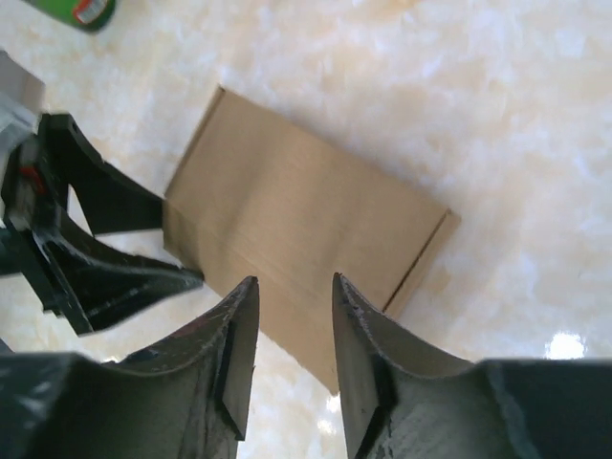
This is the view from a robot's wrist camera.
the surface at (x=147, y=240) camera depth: 346 mm
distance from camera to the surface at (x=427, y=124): 257 mm
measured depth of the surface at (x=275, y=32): 314 mm
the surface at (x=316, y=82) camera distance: 294 mm
